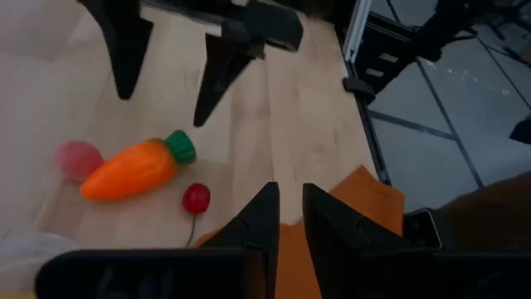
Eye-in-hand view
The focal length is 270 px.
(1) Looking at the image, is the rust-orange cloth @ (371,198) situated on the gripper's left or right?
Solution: Right
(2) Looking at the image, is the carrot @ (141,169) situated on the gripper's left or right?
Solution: Left
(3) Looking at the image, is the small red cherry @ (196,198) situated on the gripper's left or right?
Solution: Left
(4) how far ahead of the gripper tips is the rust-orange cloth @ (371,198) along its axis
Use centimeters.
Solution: 18.7 centimeters
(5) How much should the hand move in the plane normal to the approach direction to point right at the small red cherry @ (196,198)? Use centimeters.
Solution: 7.2 centimeters to the left, 6.2 centimeters down
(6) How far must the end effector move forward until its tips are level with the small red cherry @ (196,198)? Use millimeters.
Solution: 108 millimeters
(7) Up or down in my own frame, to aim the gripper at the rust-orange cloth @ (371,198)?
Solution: Down
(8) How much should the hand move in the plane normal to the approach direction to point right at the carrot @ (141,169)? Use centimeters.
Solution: 11.0 centimeters to the left, 3.0 centimeters down
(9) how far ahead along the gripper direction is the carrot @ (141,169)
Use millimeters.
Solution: 98 millimeters
